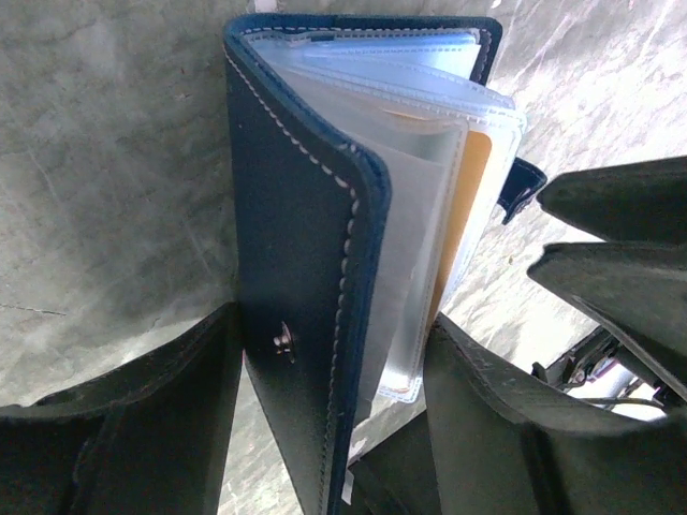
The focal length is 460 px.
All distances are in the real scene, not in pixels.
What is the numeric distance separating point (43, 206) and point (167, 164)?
2.9 cm

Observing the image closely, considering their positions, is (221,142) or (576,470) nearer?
(576,470)

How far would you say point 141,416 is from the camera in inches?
2.80

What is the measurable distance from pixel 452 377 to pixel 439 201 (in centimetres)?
3.7

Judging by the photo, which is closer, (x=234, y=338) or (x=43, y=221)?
(x=43, y=221)

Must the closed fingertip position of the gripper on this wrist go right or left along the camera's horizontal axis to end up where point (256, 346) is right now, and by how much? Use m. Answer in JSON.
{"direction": "left", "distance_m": 0.023}

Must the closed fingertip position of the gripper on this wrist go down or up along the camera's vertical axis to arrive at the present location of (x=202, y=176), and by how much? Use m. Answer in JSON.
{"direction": "up", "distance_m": 0.040}

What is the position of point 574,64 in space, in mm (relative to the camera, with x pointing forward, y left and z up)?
(190, -97, 80)

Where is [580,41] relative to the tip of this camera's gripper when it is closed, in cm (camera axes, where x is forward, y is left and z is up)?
(3.3, -9.7, 10.5)

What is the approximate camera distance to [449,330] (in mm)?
116

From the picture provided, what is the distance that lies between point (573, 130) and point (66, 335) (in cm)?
22.4

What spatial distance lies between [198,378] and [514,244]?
0.665 feet

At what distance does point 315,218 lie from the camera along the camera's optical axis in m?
0.081

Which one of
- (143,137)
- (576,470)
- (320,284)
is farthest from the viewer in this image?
(143,137)

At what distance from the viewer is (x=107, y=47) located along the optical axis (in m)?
0.094

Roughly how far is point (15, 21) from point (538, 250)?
26.3cm

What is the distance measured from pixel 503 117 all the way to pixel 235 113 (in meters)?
0.059

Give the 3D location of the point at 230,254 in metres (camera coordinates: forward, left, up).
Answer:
(0.142, 0.034, 0.001)

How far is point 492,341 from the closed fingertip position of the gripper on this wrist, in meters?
0.204

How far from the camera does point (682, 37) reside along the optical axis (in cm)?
22.9

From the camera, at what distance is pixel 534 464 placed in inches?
2.12

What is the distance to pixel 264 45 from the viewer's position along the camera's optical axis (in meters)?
0.103

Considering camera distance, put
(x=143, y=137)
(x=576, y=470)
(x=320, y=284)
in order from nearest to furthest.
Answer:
1. (x=576, y=470)
2. (x=320, y=284)
3. (x=143, y=137)

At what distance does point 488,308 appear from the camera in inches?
11.12

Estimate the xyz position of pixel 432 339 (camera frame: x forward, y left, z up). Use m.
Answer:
(0.120, -0.023, -0.021)

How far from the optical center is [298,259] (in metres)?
0.092

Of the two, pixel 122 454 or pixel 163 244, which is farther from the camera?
pixel 163 244
